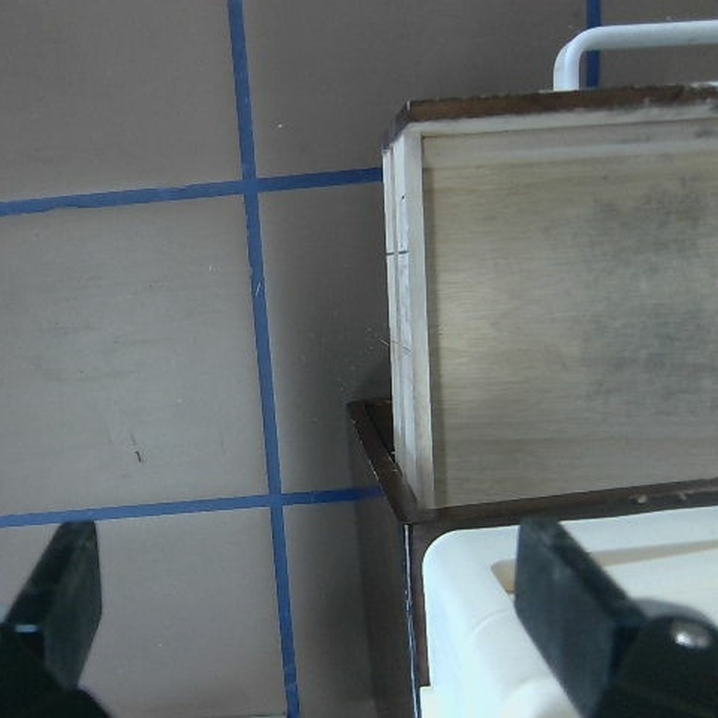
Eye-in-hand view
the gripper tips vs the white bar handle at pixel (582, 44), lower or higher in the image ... lower
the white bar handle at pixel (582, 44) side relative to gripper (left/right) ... right
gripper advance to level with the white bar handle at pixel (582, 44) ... 21.5 centimetres
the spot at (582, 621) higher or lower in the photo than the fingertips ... lower
